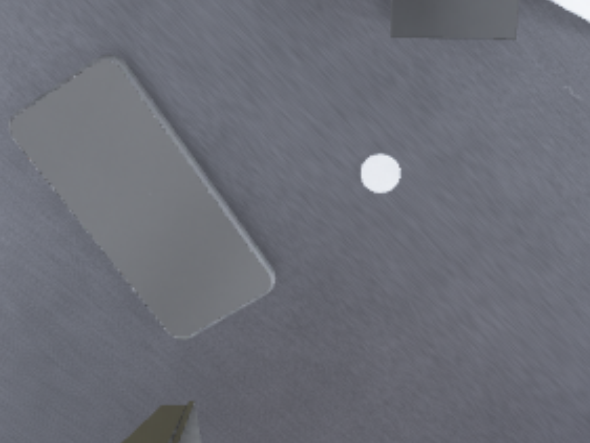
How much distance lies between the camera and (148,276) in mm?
475

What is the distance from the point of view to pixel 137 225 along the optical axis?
1.529 ft

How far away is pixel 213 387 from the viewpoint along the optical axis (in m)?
0.50

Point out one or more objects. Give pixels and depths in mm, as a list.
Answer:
- phone (141, 196): 460 mm
- coin (381, 173): 449 mm

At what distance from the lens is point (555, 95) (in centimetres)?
42.7
